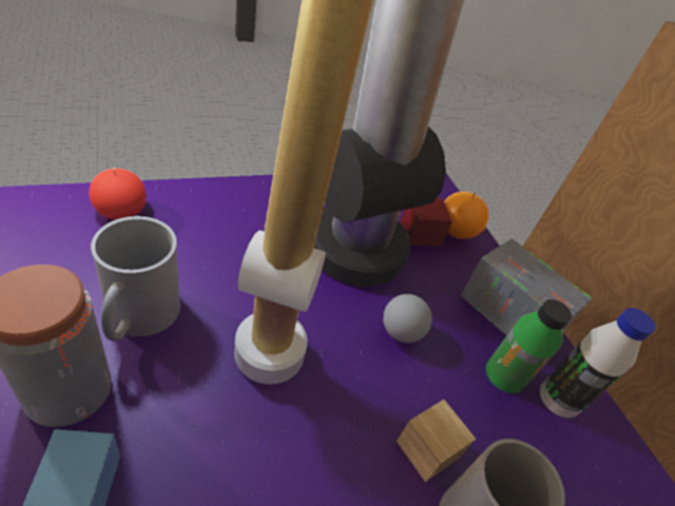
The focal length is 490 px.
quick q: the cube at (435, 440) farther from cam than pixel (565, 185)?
nope
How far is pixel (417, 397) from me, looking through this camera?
It's 0.542 m away.
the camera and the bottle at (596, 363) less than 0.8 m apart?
yep
